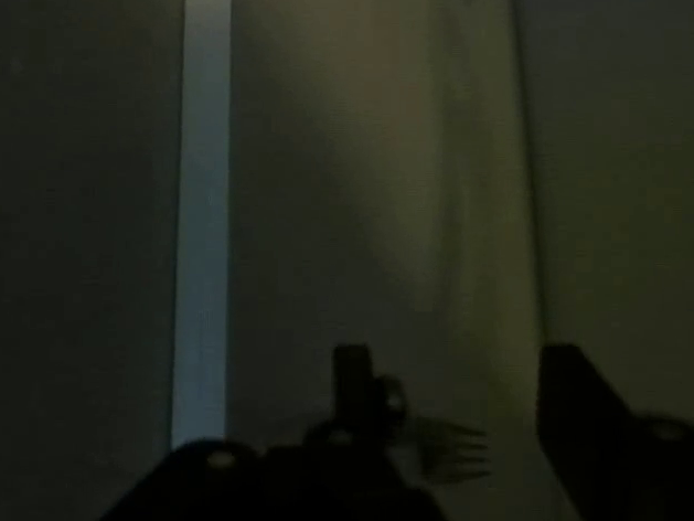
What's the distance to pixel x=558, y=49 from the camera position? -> 57.2 centimetres
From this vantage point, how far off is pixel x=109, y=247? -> 15.7 centimetres
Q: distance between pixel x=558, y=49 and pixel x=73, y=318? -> 49.5 centimetres
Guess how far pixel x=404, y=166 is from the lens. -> 29.5 centimetres
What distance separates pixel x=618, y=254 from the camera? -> 52.0 centimetres
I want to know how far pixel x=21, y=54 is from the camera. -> 14.2 centimetres
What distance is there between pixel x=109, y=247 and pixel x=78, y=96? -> 2.9 centimetres
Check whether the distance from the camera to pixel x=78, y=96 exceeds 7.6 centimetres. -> yes
